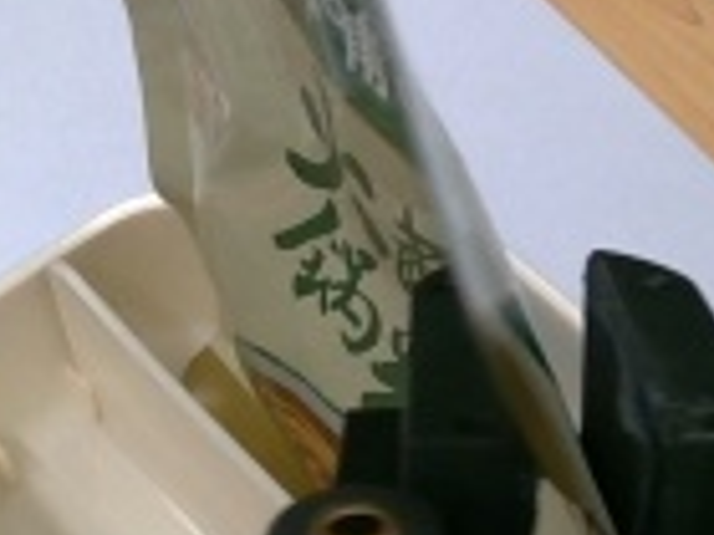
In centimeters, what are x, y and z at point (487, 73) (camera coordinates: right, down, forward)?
(3.8, -5.6, 31.8)

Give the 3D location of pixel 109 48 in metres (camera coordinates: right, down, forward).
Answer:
(-0.065, -0.059, 0.303)

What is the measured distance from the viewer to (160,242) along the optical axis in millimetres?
219

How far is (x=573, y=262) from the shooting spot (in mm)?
289

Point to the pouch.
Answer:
[293,94]

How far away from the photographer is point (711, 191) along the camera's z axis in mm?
308

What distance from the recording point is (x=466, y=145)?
30.4 centimetres

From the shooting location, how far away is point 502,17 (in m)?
0.330

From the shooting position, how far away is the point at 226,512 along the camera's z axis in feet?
0.666

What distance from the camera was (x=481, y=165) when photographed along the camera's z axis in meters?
0.301

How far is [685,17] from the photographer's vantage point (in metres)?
0.367
